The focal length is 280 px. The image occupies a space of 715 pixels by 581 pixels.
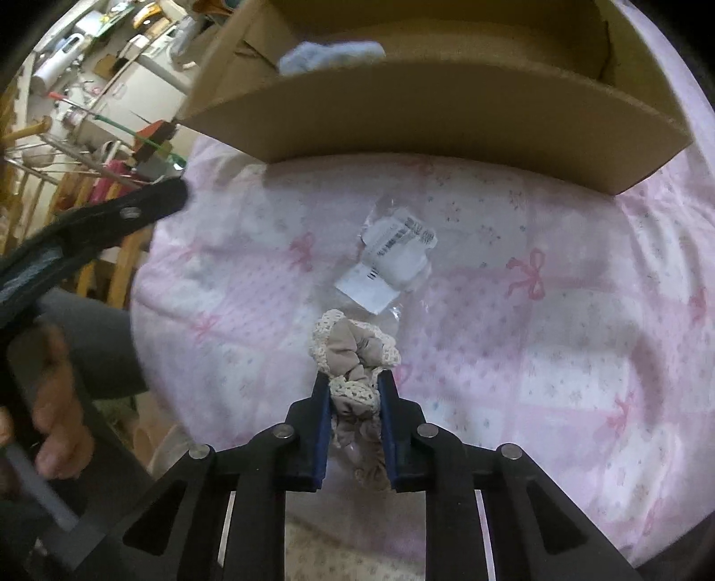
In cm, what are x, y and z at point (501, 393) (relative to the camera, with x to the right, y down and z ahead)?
(6.6, 3.8, 10.8)

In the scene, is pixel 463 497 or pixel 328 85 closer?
pixel 463 497

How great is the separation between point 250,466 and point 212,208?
0.712ft

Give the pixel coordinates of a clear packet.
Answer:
(393, 254)

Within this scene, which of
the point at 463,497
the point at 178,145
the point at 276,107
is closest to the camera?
the point at 463,497

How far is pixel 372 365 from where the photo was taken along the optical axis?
119 mm

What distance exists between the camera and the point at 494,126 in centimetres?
9.6

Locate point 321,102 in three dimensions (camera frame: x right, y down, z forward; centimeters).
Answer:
(-1.6, -10.2, 10.6)

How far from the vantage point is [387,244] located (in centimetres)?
13.1

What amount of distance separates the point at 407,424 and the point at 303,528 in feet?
0.36

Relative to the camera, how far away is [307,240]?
164 millimetres

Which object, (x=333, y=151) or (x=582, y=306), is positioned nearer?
(x=582, y=306)

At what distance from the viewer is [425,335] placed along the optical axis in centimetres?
12.8

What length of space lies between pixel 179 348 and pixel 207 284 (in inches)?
2.07

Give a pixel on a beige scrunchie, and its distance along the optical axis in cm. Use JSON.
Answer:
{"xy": [352, 352], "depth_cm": 11.9}

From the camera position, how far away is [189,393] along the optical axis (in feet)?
0.53

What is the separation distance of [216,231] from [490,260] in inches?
7.81

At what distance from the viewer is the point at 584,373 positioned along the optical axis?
93 millimetres

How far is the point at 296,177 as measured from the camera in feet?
0.58
